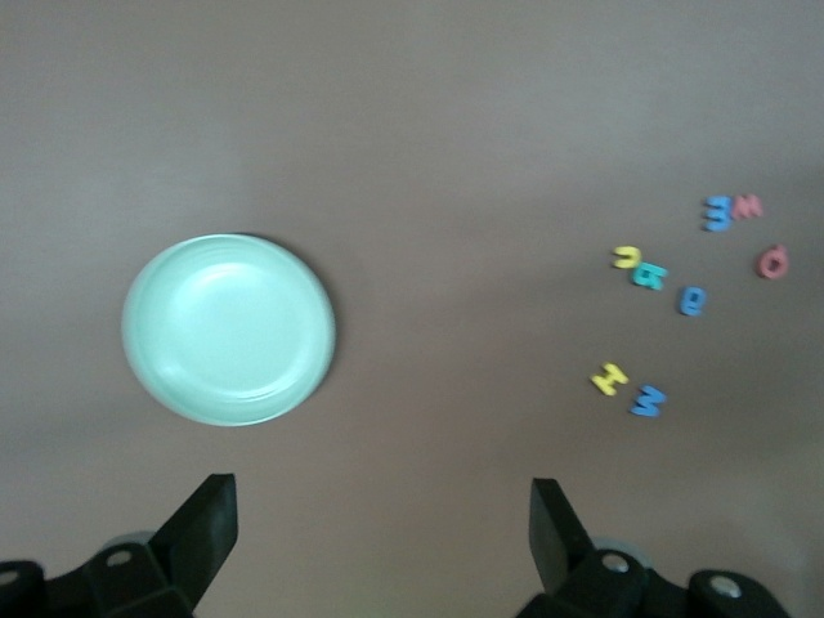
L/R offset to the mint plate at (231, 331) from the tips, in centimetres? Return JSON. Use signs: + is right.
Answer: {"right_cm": -18.4}
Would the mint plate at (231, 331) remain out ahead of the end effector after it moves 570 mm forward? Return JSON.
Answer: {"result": false}
